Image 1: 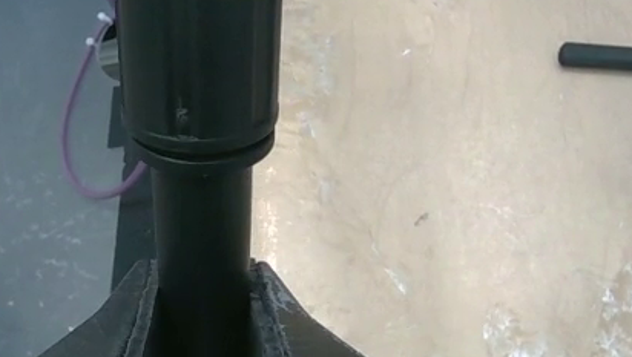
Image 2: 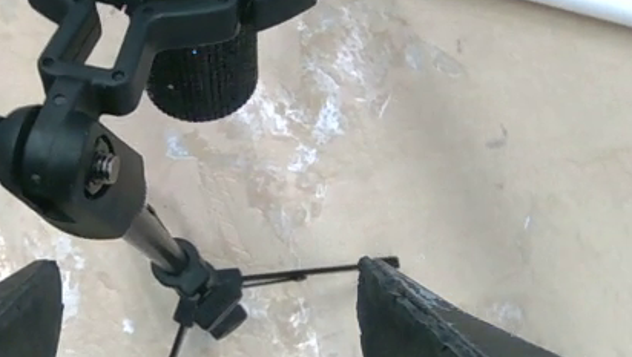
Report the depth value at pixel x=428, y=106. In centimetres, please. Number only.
45.3

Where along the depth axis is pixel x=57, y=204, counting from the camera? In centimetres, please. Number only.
11.7

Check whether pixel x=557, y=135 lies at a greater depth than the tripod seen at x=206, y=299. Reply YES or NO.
YES

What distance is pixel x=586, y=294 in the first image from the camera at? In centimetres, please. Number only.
47.1

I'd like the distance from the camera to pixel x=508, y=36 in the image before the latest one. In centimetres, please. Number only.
55.6

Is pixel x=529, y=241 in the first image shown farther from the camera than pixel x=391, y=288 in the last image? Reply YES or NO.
YES

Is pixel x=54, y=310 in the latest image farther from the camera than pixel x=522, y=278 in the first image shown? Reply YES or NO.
NO

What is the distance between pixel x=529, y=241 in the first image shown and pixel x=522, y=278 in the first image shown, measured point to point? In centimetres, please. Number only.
2.7

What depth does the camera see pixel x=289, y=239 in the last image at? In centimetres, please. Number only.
42.0

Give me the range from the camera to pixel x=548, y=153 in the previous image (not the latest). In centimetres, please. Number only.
51.2

